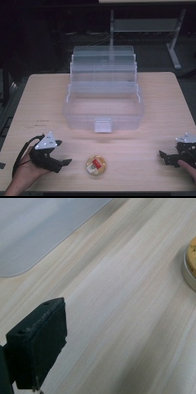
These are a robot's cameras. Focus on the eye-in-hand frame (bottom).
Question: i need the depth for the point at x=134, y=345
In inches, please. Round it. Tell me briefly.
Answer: Looks like 6 in.

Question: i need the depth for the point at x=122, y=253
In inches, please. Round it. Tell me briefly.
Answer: Looks like 8 in.

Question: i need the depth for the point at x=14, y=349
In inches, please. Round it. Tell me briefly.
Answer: Looks like 3 in.

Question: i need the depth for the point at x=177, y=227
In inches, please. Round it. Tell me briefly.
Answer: Looks like 8 in.

